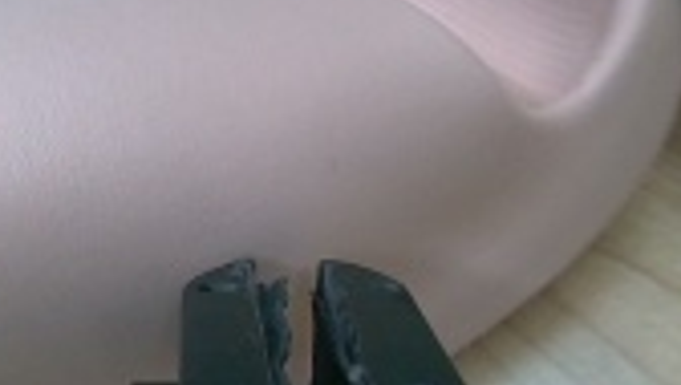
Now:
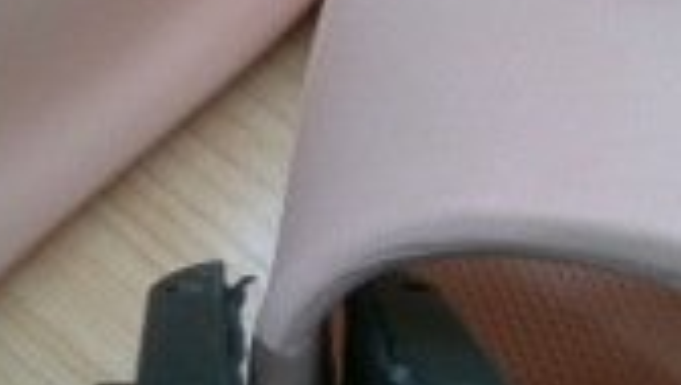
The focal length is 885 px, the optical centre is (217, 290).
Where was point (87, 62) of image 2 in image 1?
hidden
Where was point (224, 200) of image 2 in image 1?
out of view
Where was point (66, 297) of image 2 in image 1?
out of view
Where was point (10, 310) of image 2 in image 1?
out of view
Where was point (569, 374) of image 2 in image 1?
out of view
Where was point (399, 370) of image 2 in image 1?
on the gripper
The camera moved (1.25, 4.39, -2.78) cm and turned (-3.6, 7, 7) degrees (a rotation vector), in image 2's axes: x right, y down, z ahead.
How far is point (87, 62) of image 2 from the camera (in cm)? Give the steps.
Match in image 1: hidden, so can't triangulate
Estimated depth ≈ 14.9 cm
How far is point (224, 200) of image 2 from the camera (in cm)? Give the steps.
Match in image 1: out of view, so can't triangulate
Estimated depth ≈ 17.0 cm
